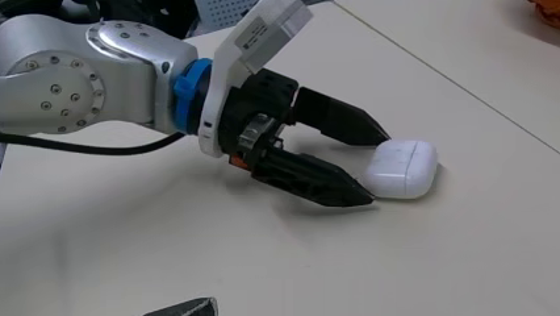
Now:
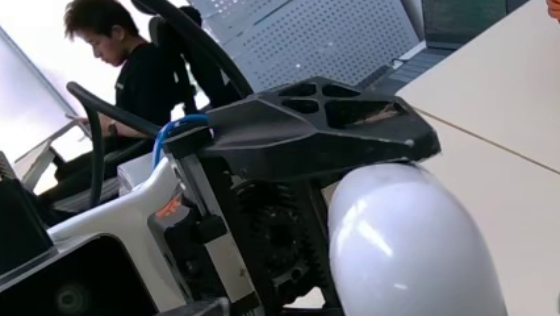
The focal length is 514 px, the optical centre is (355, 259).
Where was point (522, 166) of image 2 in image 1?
[431, 76]
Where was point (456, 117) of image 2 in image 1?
[386, 29]
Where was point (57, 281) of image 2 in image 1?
out of view
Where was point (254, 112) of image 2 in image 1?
out of view
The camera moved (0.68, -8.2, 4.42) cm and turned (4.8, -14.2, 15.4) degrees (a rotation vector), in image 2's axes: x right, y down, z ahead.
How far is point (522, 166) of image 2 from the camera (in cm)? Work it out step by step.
In image 1: (431, 76)
Lens distortion: small
Corrected for the turn = (431, 76) rotated by (-4.8, 14.2, -15.4) degrees = (514, 83)
Disparity in y = 83 − 166 = -83 px
Pixels from centre = 83 − 259 = -176 px
Depth = (focal length × move down − pixels from centre × move ahead) / disparity = (514 × (-8.2) − (-176) × 4.42) / (-83) = (-4214.8 − (-777.92)) / (-83) = -3436.88 / (-83) = 41.4 cm
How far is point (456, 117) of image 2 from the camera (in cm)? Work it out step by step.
In image 1: (386, 29)
Lens distortion: small
Corrected for the turn = (386, 29) rotated by (-4.8, 14.2, -15.4) degrees = (456, 55)
Disparity in y = 55 − 117 = -62 px
Pixels from centre = 55 − 259 = -204 px
Depth = (focal length × move down − pixels from centre × move ahead) / disparity = (514 × (-8.2) − (-204) × 4.42) / (-62) = (-4214.8 − (-901.68)) / (-62) = -3313.12 / (-62) = 53.4 cm
